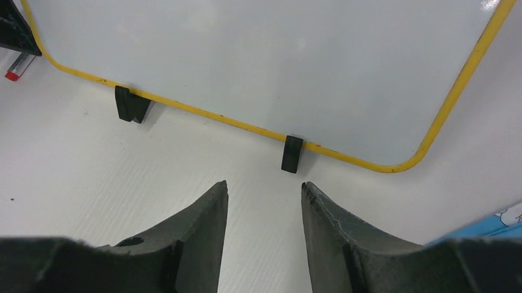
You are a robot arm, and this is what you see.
Q1. Tell me whether the board at pixel (339, 71) is left or right of the end effector. Tell me briefly.
A1. Confirmed: right.

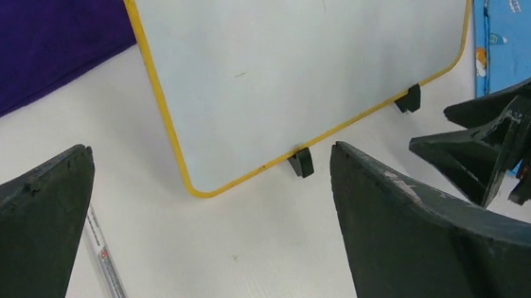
Q2. Tell me whether the marker is left or right of the end effector. Tell me briefly.
A2. Confirmed: left.

